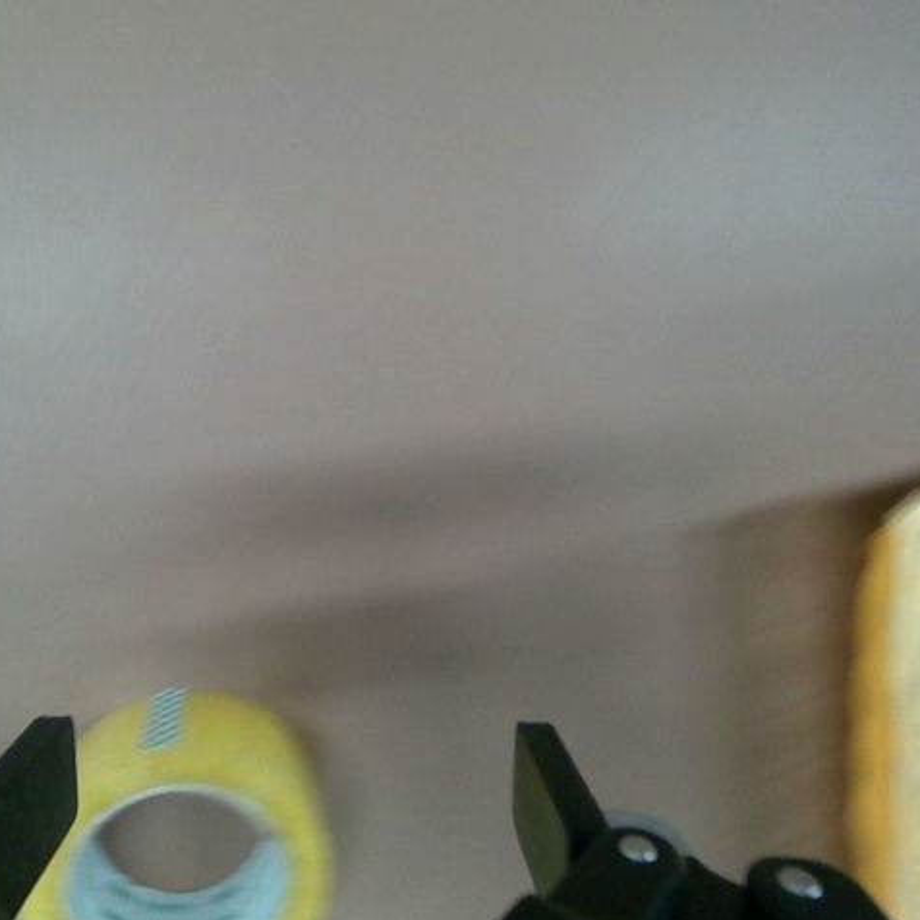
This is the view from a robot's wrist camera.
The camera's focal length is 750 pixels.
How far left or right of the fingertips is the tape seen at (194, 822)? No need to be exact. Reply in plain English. Laterally, the tape seen at (194, 822) lies away from the gripper tips by 6 cm left.
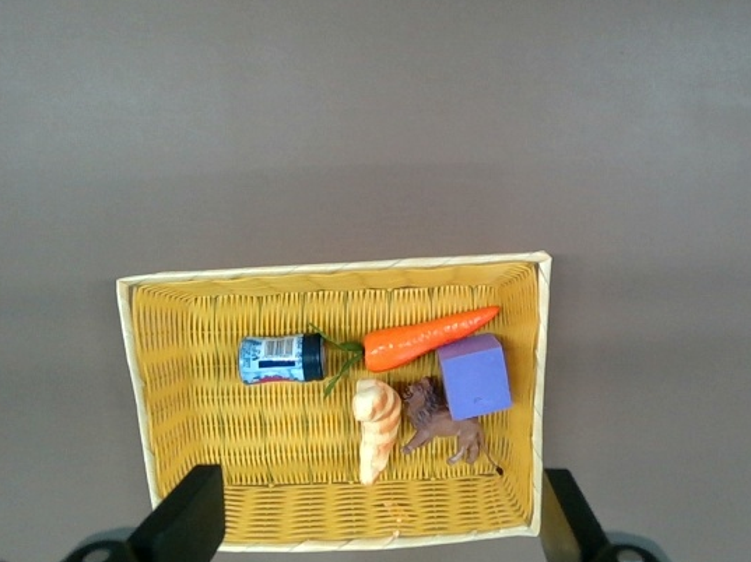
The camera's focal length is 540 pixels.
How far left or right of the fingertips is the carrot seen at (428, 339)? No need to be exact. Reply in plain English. Laterally, the carrot seen at (428, 339) lies away from the gripper tips by 2 cm right.
